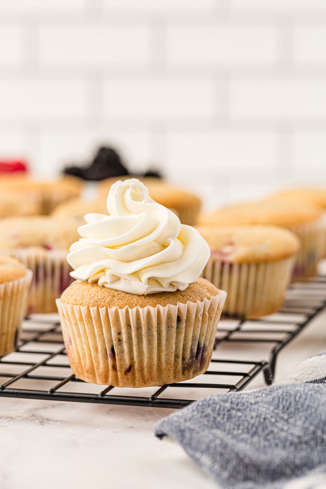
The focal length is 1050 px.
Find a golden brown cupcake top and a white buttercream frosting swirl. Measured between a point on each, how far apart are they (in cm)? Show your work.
Golden brown cupcake top: pixel (134, 300), depth: about 42.5 cm
White buttercream frosting swirl: pixel (137, 245), depth: about 43.2 cm
Difference in the image plane: about 2.2 cm
Depth difference = 43.2 - 42.5 = 0.7 cm
Distance = sqrt(difference in the image plane^2 + depth difference^2) = sqrt(2.2^2 + 0.7^2) = 2.3 cm
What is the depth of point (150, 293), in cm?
42.9
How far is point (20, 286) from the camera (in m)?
0.478
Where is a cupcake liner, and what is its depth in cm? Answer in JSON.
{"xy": [140, 342], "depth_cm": 43.1}
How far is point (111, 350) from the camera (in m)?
0.432
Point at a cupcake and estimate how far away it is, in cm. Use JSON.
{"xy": [139, 296], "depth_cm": 42.7}
